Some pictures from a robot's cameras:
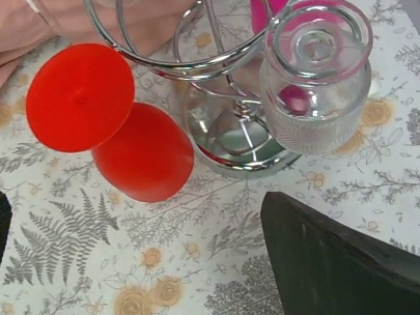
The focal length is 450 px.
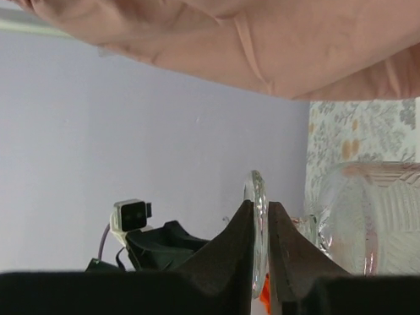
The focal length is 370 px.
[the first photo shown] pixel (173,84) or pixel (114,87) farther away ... pixel (173,84)
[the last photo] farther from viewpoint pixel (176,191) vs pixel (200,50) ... pixel (176,191)
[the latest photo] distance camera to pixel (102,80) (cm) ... 92
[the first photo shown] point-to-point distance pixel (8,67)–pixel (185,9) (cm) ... 24
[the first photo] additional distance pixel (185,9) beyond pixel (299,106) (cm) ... 23
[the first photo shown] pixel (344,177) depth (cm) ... 47
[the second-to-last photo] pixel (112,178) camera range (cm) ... 37
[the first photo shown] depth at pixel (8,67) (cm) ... 55
